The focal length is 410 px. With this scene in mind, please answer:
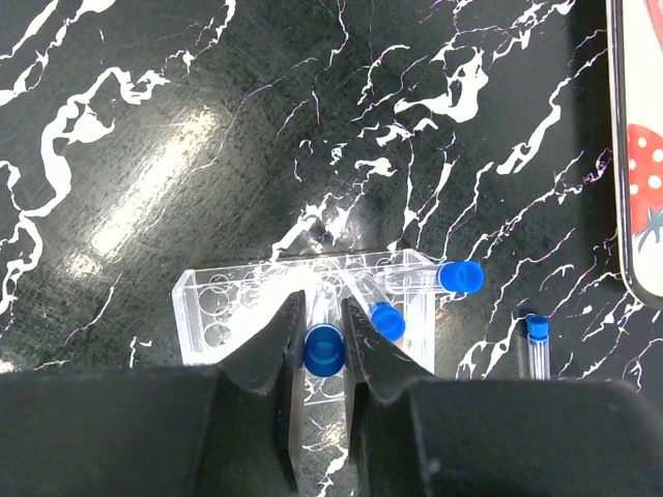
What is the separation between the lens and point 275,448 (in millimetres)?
68

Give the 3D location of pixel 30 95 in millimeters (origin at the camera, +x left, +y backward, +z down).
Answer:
(144, -190, -75)

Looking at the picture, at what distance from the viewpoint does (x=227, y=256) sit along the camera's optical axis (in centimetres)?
22.5

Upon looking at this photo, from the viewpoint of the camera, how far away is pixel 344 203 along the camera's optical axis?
0.229 meters

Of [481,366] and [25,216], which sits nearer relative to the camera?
[25,216]

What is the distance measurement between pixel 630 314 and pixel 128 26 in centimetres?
35.7

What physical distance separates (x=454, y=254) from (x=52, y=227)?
0.224 metres

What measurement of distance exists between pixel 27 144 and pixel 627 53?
0.320 m

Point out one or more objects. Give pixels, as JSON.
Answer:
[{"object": "clear tube", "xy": [323, 351]}, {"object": "clear plastic rack", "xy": [212, 312]}]

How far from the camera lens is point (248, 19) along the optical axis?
0.650 ft

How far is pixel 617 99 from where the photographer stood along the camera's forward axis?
22.6cm

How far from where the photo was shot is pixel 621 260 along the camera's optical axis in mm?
253

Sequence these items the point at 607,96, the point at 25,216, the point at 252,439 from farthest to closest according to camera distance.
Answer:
1. the point at 607,96
2. the point at 25,216
3. the point at 252,439

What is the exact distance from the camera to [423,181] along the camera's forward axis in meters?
0.234

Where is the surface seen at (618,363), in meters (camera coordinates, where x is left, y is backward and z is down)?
(-0.211, -0.294, 0.082)

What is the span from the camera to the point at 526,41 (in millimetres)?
225

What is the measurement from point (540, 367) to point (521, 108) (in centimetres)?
17.0

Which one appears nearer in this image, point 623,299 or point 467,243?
point 467,243
